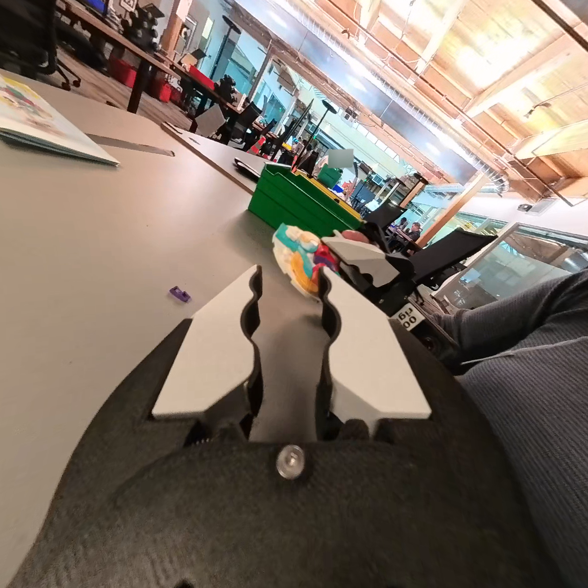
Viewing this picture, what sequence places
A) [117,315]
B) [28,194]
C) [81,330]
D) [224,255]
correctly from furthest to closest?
[224,255] → [28,194] → [117,315] → [81,330]

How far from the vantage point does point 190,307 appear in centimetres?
22.3

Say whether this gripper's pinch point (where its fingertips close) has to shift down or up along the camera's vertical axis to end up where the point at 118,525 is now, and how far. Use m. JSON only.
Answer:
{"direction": "down", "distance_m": 0.054}

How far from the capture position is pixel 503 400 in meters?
0.245

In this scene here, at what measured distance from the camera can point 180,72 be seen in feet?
13.037

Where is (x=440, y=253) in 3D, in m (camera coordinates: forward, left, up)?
(1.168, -0.694, 0.191)

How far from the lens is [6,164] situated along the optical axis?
22.2 centimetres

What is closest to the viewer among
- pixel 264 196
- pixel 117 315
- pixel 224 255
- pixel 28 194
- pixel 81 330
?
pixel 81 330

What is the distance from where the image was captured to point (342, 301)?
0.344 ft

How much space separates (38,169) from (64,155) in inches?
2.46

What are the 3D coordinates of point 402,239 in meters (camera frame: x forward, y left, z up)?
(4.784, -2.099, 1.060)

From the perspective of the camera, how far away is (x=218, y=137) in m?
4.433

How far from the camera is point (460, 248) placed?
3.559 ft

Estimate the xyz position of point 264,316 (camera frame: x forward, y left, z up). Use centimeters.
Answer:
(27.8, 3.3, -2.5)

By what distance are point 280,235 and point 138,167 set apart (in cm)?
35.3

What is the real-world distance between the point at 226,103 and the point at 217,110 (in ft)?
0.585

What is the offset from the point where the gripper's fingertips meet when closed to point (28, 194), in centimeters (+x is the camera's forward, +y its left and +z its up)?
(5.8, 22.7, 6.9)

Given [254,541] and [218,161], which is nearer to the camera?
[254,541]

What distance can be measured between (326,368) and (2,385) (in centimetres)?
15.2

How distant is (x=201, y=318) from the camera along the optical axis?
9.4 cm

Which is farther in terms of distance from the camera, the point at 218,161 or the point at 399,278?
the point at 218,161

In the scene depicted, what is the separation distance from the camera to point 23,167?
232mm

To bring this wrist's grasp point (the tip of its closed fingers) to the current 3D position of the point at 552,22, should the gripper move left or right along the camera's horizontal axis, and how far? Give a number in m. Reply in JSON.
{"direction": "right", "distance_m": 2.920}

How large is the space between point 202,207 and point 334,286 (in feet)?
1.208

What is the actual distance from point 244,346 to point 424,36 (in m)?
6.465

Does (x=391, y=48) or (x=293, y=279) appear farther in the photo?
(x=391, y=48)

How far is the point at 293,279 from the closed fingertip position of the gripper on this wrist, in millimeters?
12
